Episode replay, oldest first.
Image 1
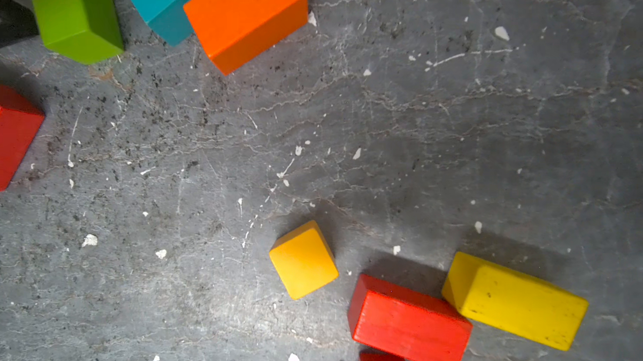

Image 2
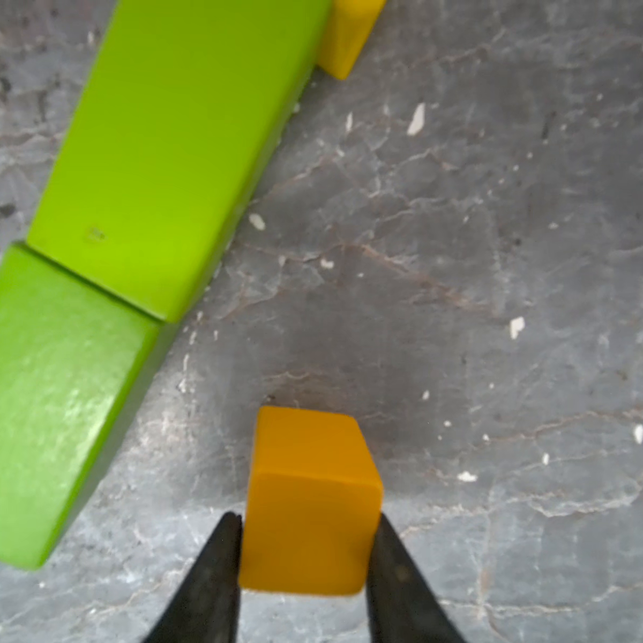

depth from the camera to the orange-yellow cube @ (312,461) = 8.2 cm
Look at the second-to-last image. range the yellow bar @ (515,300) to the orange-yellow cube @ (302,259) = 11.5 cm
